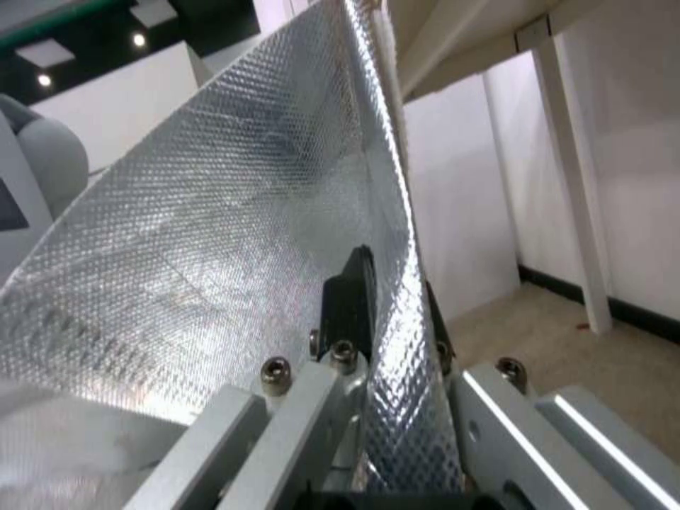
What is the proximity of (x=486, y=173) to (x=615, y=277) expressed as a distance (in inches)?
20.49

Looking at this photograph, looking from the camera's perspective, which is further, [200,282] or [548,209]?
[548,209]

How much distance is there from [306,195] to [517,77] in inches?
50.39

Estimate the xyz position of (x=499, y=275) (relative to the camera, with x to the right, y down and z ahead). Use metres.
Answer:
(0.663, 0.059, 1.428)

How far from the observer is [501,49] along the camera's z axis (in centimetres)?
78.5

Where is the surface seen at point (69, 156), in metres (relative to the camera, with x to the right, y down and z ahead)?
(-0.312, -0.088, 0.395)

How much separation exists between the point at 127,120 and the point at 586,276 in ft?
10.94

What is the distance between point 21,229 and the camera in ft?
1.00

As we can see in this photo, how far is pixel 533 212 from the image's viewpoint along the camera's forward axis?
50.82 inches

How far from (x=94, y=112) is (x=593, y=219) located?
3534 mm

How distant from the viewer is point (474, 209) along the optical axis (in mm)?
1384

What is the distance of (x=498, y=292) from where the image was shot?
1437mm

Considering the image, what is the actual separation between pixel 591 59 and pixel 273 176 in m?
1.06

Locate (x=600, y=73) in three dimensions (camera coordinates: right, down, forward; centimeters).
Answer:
(67.3, -35.6, 87.7)

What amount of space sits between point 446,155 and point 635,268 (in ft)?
2.16

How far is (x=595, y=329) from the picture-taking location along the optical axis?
101.5 cm

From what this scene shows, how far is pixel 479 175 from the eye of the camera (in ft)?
4.49

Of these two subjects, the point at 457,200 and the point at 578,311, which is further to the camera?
the point at 457,200

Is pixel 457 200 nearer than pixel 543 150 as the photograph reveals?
No

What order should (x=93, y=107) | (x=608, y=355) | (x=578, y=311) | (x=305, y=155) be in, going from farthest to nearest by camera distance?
(x=93, y=107)
(x=578, y=311)
(x=608, y=355)
(x=305, y=155)

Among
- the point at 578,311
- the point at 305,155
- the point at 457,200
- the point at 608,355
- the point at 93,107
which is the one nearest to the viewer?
the point at 305,155

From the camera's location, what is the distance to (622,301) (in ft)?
3.27

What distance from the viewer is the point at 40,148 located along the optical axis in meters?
0.36
